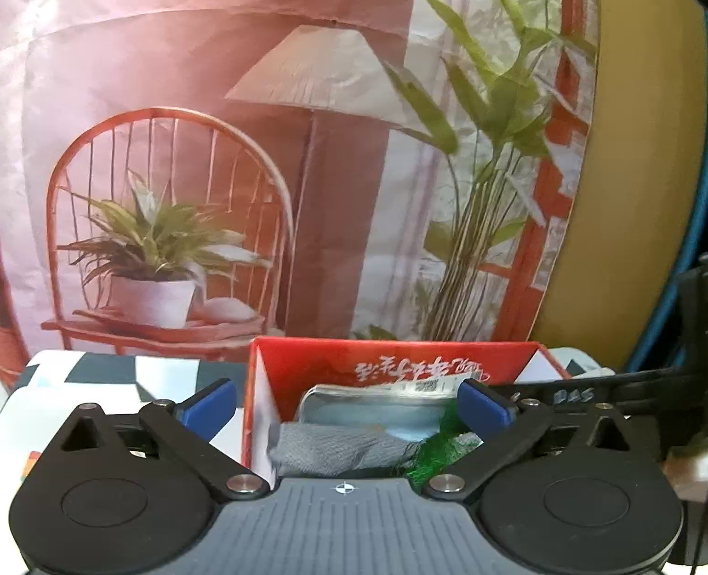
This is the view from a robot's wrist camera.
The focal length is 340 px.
(1) Compute the depth of the spot at pixel 403,397 in camera coordinates. Give it in m. Just the number.
Solution: 0.327
(2) Measure the red box @ 397,357 to the spot at pixel 432,69, straight line. Give it in m. Just the number.
Solution: 0.417
